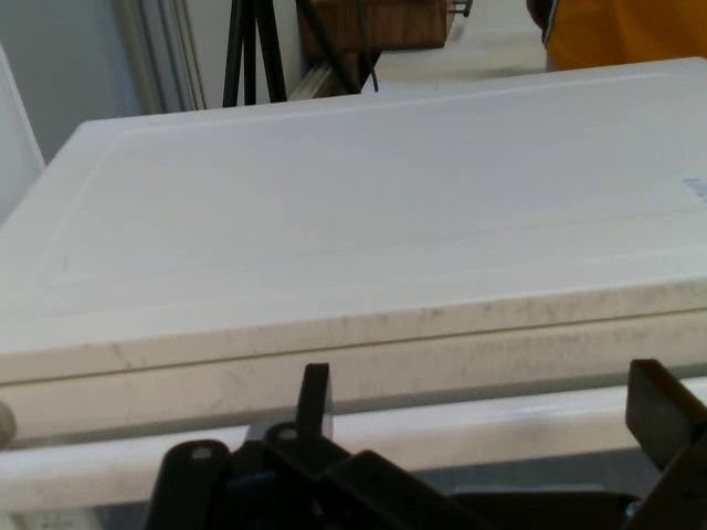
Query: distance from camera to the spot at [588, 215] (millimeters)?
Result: 344 mm
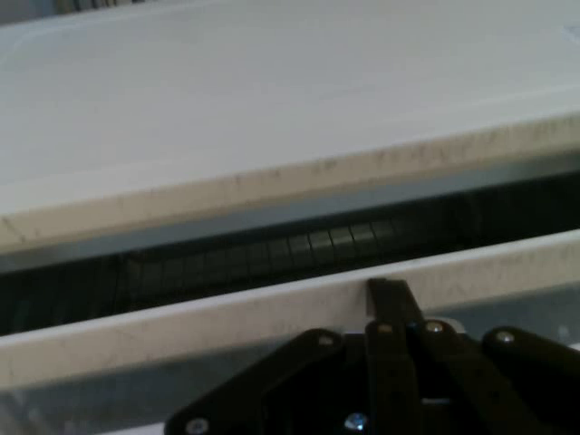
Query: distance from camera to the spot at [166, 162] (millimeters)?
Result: 239 mm
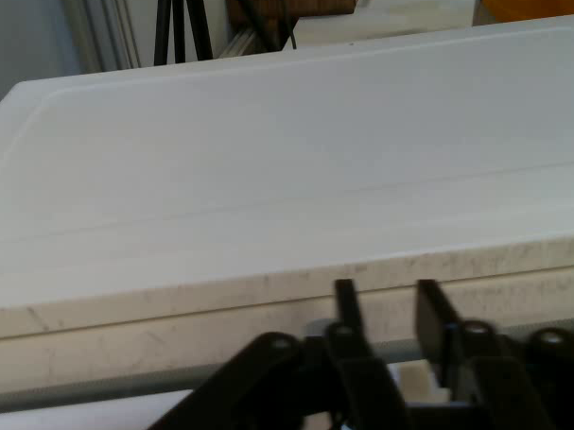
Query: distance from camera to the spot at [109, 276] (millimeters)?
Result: 247 mm
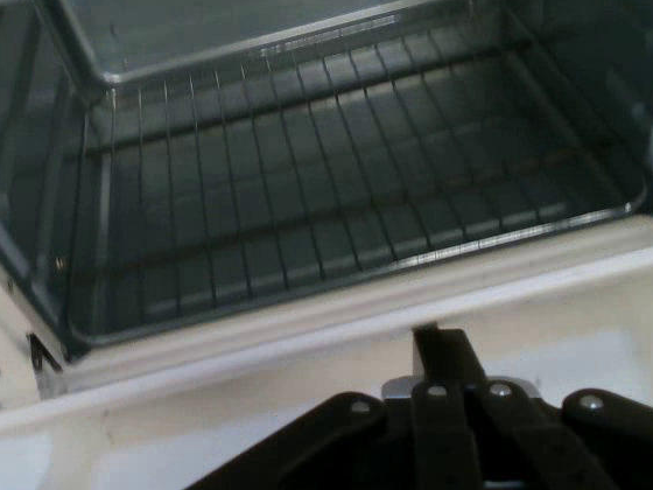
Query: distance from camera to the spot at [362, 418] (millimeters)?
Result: 132 mm
